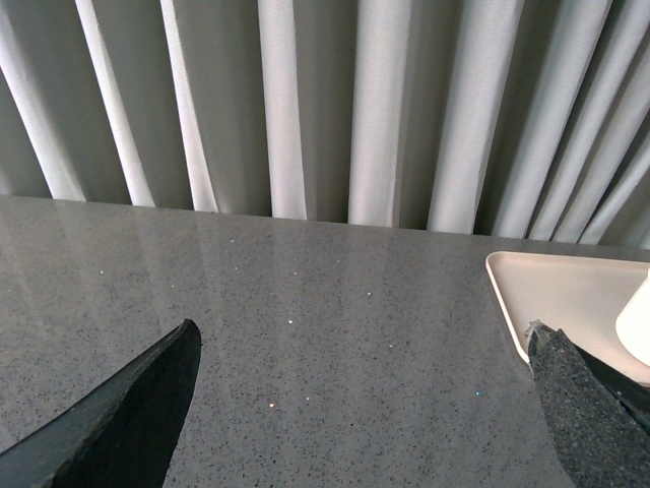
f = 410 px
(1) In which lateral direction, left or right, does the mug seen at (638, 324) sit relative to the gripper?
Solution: Right
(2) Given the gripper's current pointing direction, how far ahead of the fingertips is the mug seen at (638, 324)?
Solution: 230 millimetres
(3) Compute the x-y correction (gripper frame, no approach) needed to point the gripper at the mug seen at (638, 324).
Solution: 303 millimetres to the right; 194 millimetres down
